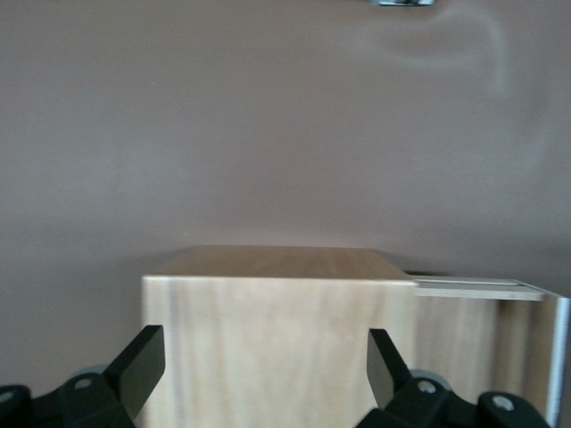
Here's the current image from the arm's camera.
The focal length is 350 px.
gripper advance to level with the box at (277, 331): 16.0 cm
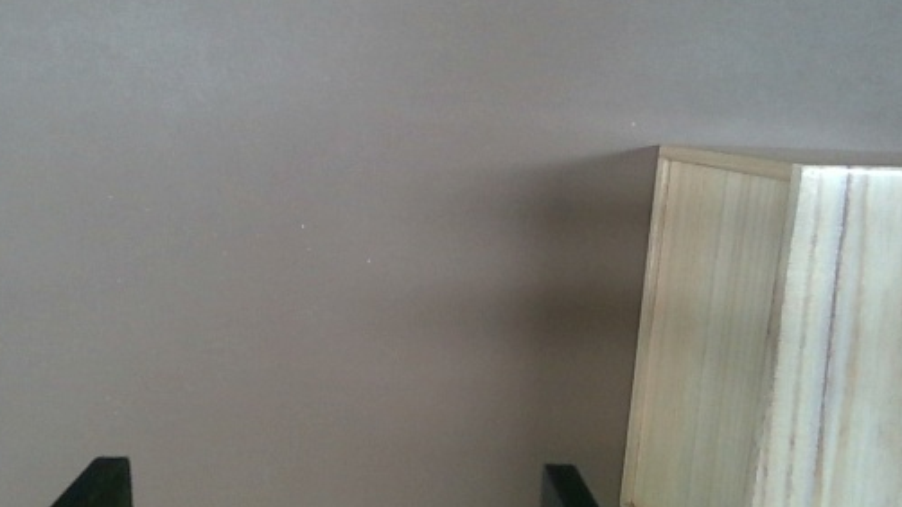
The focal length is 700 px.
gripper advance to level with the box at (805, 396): 25.8 cm
